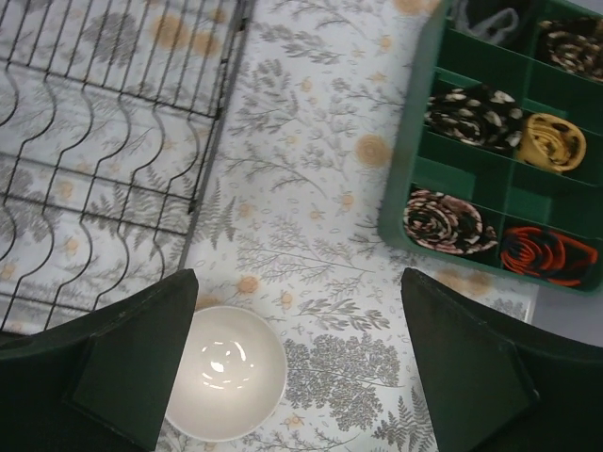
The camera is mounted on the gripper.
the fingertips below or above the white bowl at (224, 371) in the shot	above
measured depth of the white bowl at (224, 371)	381 millimeters
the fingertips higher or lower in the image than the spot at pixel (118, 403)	higher
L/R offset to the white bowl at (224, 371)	79 millimeters left
